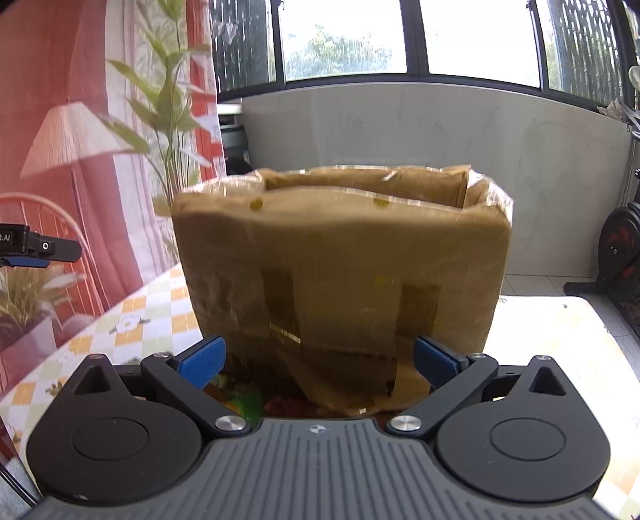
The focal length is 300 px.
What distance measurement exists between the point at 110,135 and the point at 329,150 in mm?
1091

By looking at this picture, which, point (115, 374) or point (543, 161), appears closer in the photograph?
point (115, 374)

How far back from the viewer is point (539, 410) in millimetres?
50

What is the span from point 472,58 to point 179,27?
4.492 ft

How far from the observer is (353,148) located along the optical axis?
1.368 m

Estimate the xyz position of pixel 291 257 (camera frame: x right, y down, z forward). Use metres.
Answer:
(-0.020, -0.006, 0.221)

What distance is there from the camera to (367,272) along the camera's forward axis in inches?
8.09

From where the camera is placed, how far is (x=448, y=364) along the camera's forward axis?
0.303 ft

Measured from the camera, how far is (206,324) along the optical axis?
30.4cm

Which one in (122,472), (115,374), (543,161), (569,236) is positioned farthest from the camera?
(569,236)

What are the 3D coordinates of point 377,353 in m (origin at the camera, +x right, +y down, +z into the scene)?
(0.049, 0.071, 0.232)

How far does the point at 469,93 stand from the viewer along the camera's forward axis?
109.7 cm

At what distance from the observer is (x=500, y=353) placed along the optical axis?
0.338 m

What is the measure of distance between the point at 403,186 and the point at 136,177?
1.879 feet

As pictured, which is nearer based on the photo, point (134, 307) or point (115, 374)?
point (115, 374)

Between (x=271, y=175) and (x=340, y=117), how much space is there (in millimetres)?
1084

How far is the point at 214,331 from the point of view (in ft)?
0.993
